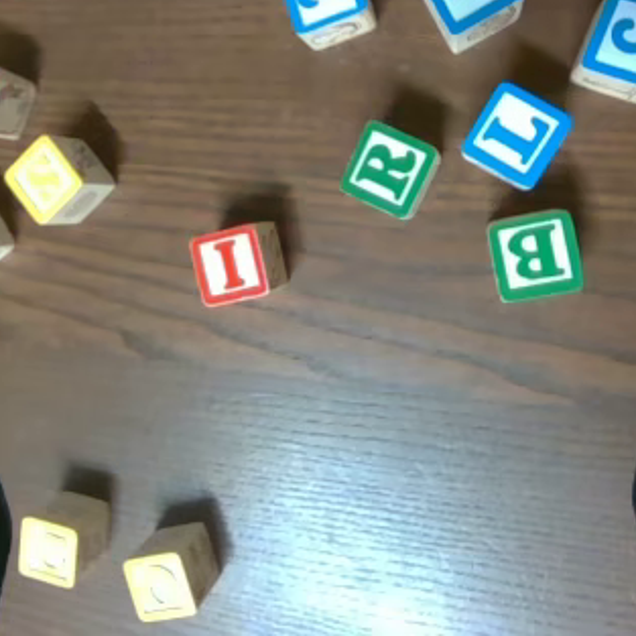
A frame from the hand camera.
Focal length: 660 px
Of right or left, which half of the picture lacks the yellow cube seen at (x=173, y=567)? Format: JSON Answer: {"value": "right"}
If the yellow cube seen at (x=173, y=567) were shoved sideways into the yellow-topped cube seen at (x=55, y=177), which side of the yellow cube seen at (x=173, y=567) would take the hit, right or left, as the camera sees it? Format: JSON Answer: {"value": "left"}
